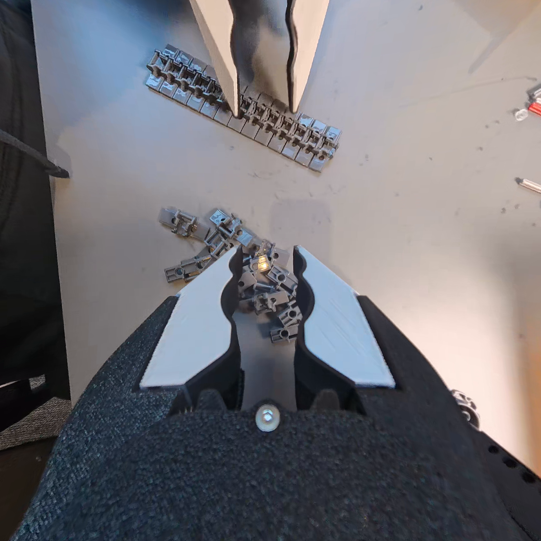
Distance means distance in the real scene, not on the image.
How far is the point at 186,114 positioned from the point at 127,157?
5.9cm

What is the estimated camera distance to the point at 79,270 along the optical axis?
17.6 cm

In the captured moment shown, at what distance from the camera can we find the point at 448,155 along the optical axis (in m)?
0.19

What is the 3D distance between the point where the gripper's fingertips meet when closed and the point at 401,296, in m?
0.11

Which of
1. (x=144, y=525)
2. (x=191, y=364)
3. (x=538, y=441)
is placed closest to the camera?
(x=144, y=525)

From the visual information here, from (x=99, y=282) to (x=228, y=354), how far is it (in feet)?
0.53

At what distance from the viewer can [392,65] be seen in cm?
18.9

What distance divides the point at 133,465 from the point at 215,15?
202mm

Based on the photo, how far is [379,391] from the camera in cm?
6.1

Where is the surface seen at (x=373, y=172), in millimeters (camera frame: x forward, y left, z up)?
(185, -84, 80)

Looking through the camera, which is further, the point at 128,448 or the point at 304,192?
the point at 304,192

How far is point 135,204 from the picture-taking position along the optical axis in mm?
179

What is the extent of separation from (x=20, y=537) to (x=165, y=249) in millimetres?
158

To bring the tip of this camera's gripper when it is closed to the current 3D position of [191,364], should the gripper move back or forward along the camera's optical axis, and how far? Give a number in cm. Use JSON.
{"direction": "back", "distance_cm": 8.6}

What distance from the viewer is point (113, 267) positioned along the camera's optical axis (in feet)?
0.58

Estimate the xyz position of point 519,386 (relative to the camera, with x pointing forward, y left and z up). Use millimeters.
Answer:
(181, -199, -93)

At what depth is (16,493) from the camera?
0.23m

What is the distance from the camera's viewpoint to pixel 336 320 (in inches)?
3.24

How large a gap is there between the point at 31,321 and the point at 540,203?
1.374 ft

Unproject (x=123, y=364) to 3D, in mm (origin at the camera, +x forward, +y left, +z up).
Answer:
(67, 43, -28)

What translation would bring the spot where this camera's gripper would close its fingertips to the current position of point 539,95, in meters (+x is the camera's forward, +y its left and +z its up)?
(0.037, -0.224, 0.131)

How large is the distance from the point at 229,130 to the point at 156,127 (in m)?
0.06

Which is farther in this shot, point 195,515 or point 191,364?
point 191,364

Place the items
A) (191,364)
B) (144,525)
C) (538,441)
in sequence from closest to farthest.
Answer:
(144,525) → (191,364) → (538,441)

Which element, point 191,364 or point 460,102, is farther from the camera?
point 460,102

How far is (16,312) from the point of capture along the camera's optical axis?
16.7 centimetres

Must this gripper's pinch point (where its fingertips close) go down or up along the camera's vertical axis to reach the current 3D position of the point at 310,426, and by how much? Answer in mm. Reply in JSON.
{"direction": "down", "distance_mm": 49}
